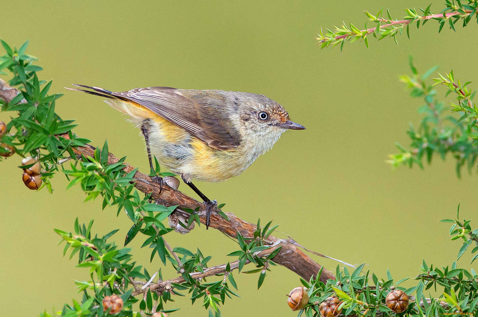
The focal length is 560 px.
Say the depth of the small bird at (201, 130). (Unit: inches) About 7.7 inches.
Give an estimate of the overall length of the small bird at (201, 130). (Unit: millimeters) About 86 millimeters.
